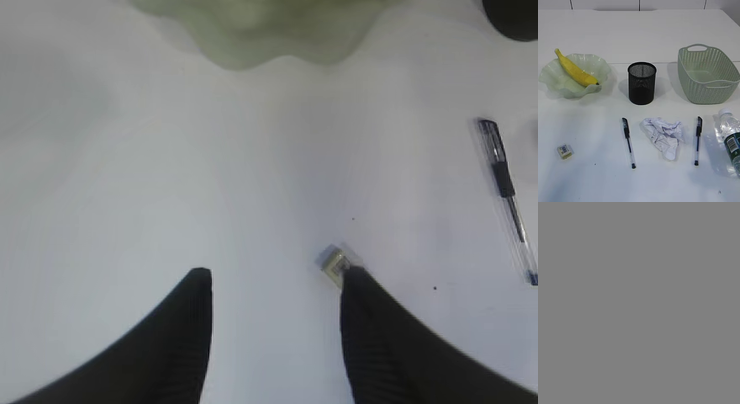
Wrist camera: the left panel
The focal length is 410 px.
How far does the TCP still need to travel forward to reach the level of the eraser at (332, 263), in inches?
about 7.3 in
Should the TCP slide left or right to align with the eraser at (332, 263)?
right
